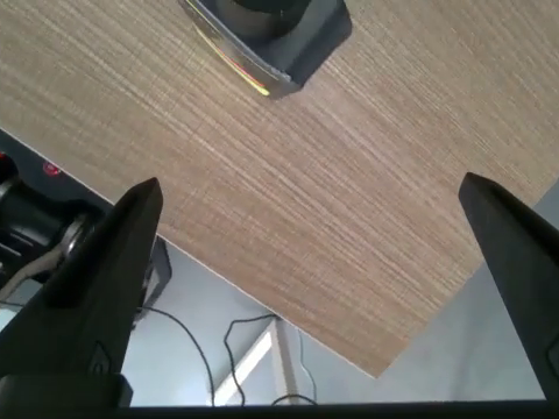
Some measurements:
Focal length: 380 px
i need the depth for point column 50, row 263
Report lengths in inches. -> The camera is 31.4 inches from point column 50, row 263.
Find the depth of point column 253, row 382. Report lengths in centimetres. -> 117.5 centimetres.
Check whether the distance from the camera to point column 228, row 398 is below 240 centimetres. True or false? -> True.
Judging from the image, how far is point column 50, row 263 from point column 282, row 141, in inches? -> It comes to 29.9 inches.
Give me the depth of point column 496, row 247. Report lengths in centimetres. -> Roughly 10.4 centimetres.
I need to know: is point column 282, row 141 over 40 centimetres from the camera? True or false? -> False.
